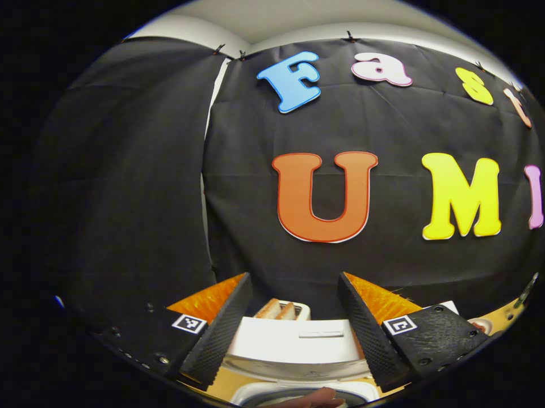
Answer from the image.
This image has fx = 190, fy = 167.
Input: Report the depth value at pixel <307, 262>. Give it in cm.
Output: 52.4 cm
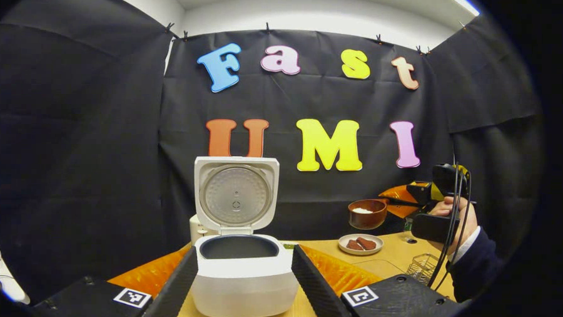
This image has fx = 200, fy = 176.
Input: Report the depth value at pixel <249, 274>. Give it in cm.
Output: 27.1 cm
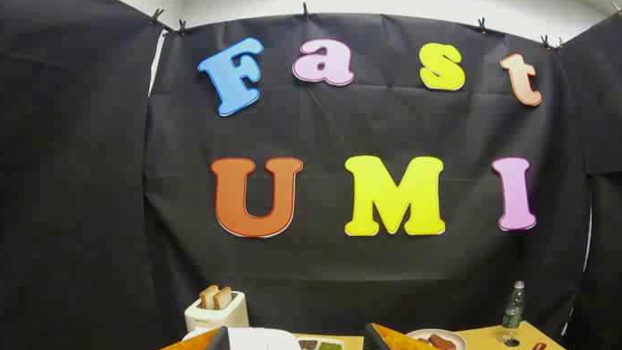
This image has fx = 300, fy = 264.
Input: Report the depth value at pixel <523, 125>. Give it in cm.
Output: 89.7 cm
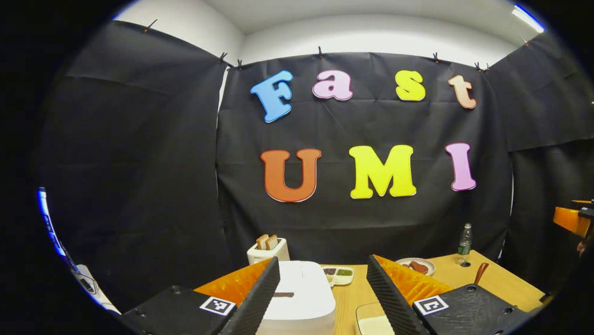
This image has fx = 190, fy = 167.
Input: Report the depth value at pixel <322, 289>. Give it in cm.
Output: 33.9 cm
